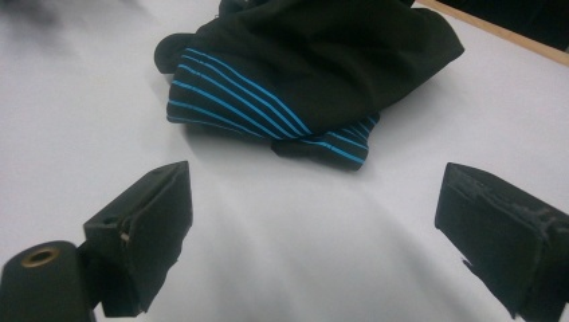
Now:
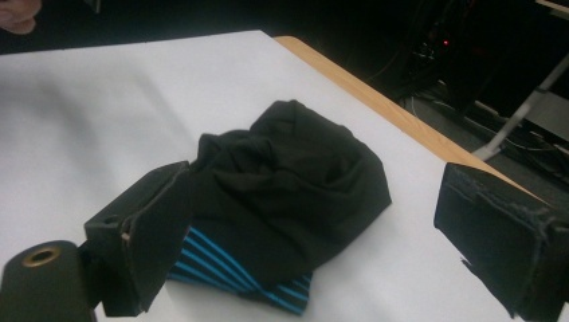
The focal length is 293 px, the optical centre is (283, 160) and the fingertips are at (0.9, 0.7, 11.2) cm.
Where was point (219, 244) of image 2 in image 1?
[252, 79]
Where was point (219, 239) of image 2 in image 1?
[251, 73]
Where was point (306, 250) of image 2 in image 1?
[365, 86]
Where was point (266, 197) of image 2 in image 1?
[303, 12]
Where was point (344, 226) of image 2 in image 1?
[412, 59]
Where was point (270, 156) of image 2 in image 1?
out of view
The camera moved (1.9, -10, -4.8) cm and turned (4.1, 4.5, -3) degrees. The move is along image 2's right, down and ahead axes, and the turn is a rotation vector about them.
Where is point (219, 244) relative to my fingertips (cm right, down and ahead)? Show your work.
Match in image 1: (252, 79)
Lens distortion: small
With the camera's turn undone = (252, 79) rotated by (-4.1, -4.5, 3) degrees = (233, 98)
Shift in y = 98 - 244 = -146 px
Pixels from centre = 98 - 160 = -62 px
Depth = (focal length × move down - pixels from centre × move ahead) / shift = (293 × (-10) - (-62) × (-4.8)) / (-146) = (-2930 - 297.6) / (-146) = -3227.6 / (-146) = 22.1 cm
Right of the camera = (x - centre x) × depth / focal length = (219 - 283) × 22.1 / 293 = -4.8 cm
Down from the camera = (y - centre y) × depth / focal length = (244 - 160) × 22.1 / 293 = 6.3 cm
Offset = (right, down, depth) - fingertips = (-4.8, 6.3, 22.1) - (0.9, 0.7, 11.2) = (-5.7, 5.6, 10.9) cm
Is that point where the fingertips would close? no
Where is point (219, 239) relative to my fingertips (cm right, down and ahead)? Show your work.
Match in image 1: (251, 73)
Lens distortion: small
With the camera's turn undone = (251, 73) rotated by (-4.1, -4.5, 3) degrees = (232, 92)
Shift in y = 92 - 239 = -147 px
Pixels from centre = 92 - 160 = -68 px
Depth = (focal length × move down - pixels from centre × move ahead) / shift = (293 × (-10) - (-68) × (-4.8)) / (-147) = (-2930 - 326.4) / (-147) = -3256.4 / (-147) = 22.2 cm
Right of the camera = (x - centre x) × depth / focal length = (219 - 283) × 22.2 / 293 = -4.8 cm
Down from the camera = (y - centre y) × depth / focal length = (239 - 160) × 22.2 / 293 = 6.0 cm
Offset = (right, down, depth) - fingertips = (-4.8, 6.0, 22.2) - (0.9, 0.7, 11.2) = (-5.7, 5.3, 11.0) cm
Is that point where the fingertips would close? no
